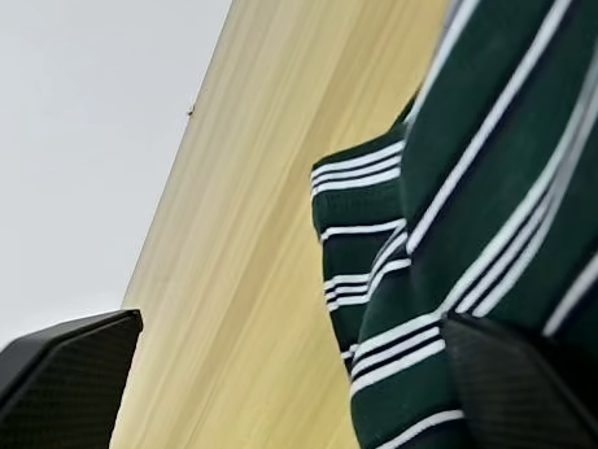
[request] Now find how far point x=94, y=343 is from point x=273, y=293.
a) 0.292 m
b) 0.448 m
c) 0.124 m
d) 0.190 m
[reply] c)
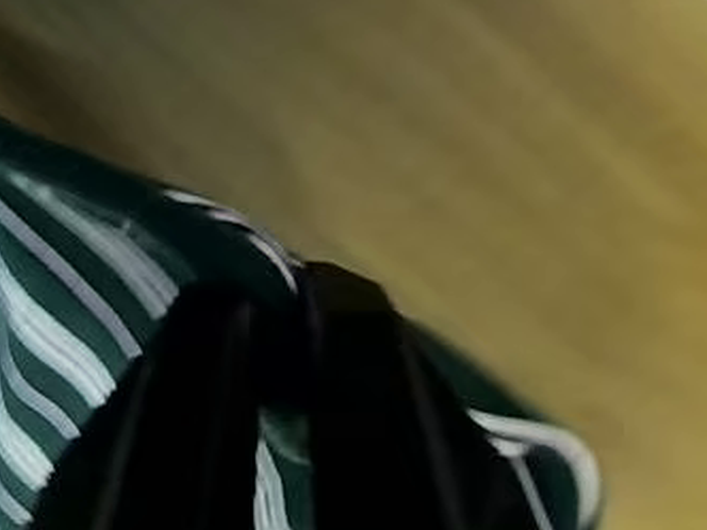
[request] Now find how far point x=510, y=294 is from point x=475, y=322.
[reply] 0.009 m
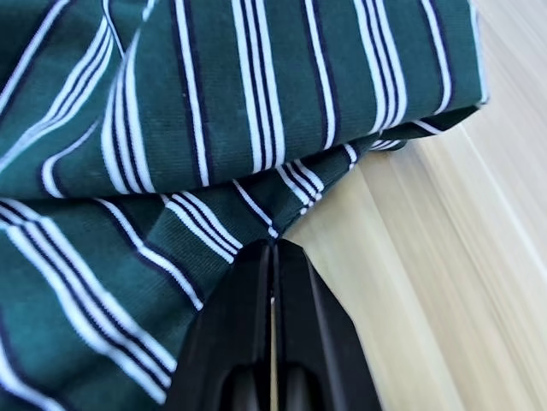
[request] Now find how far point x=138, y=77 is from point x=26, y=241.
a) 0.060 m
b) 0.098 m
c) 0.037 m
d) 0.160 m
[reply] a)
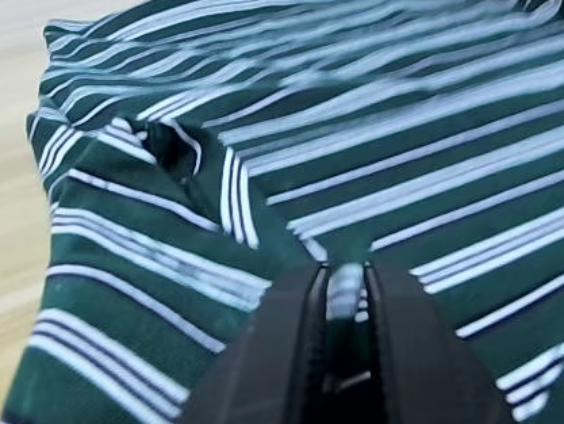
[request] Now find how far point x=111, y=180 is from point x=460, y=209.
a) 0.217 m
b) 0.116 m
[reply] b)
